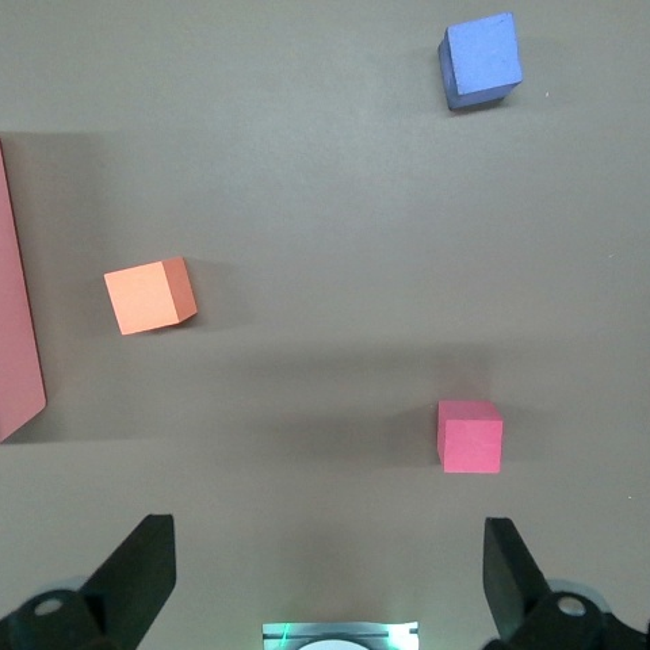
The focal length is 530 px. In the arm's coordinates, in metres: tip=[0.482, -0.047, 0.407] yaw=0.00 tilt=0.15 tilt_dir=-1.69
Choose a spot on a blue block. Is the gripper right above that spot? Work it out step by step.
Blue block: pixel (478, 54)
Spot straight below the gripper: (361, 299)
Offset right in the picture: about 0.110 m
Offset up in the picture: about 0.227 m
Picture right, in the arm's axes = (cos(yaw), sin(yaw)) = (cos(0.00), sin(0.00)) = (1.000, 0.000)
Picture up, in the arm's axes = (-sin(yaw), cos(yaw)) = (0.000, 1.000)
Move = offset right * picture right + offset up * picture up = 0.110 * (1.000, 0.000) + 0.227 * (0.000, 1.000) = (0.110, 0.227) m
Goal = tip + move = (0.482, -0.047) + (0.110, 0.227) = (0.592, 0.180) m
Length of the move = sqrt(0.110^2 + 0.227^2) = 0.252 m
Lined up (within 0.02 m)? 0.252 >= 0.02, so no
